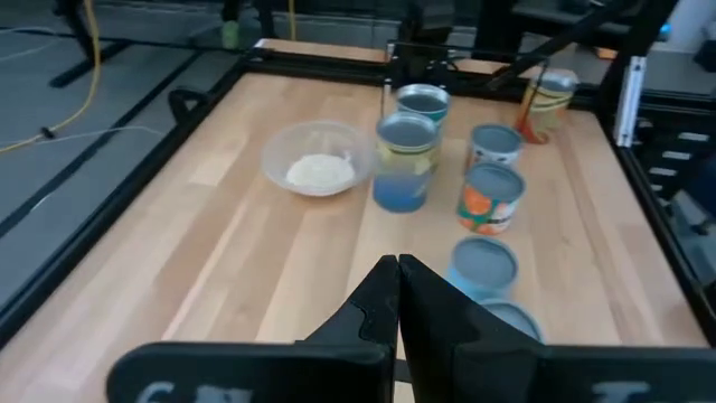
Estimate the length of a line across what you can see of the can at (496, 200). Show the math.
Actual span: about 5.9 cm
Endpoints: (462, 189), (516, 207)
Span in the image = sqrt((516 - 462)^2 + (207 - 189)^2) = 57 px
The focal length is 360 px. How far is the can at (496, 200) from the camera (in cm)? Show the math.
Depth = focal length * actual span / span in the image = 360 * 5.9 / 57 = 37.3 cm
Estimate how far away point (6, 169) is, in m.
1.817
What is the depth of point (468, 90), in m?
0.717
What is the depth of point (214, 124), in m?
0.635
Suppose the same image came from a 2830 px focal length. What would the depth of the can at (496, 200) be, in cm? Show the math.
Depth = focal length * actual span / span in the image = 2830 * 5.9 / 57 = 292.9 cm
